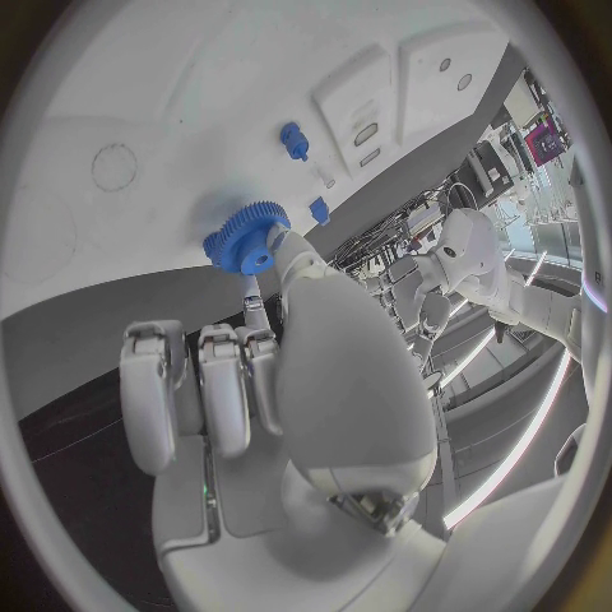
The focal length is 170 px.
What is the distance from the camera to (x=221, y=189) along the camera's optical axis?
102mm

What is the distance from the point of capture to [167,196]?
7.8cm

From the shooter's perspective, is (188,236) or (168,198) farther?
(188,236)

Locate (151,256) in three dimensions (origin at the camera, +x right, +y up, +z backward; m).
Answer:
(-0.119, 0.031, -0.105)

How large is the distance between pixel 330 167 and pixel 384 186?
18.3 centimetres

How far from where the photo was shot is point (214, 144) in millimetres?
71

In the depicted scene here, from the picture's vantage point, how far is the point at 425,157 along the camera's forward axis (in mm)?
216

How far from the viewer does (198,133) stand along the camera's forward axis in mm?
60

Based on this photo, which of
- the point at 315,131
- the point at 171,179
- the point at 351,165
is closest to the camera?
the point at 171,179

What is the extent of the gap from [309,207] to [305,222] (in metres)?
0.035

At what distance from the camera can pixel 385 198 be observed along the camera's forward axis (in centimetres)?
33.0

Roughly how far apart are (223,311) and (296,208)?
0.302 m

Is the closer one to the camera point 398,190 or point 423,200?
point 398,190

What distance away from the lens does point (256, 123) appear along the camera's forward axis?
0.074 meters

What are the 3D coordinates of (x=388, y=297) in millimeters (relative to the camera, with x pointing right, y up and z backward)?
(137, 10, -250)

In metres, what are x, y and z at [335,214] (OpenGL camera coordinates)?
(0.061, 0.126, -0.277)

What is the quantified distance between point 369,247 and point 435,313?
1.683 ft

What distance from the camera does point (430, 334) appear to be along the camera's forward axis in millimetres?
183

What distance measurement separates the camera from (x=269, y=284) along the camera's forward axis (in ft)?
1.466

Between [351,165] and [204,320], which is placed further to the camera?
[204,320]

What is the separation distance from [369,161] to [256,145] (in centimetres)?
12.4

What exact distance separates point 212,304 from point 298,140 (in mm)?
285

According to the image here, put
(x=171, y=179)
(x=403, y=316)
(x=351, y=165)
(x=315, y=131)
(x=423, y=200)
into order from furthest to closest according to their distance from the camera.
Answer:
(x=423, y=200), (x=403, y=316), (x=351, y=165), (x=315, y=131), (x=171, y=179)
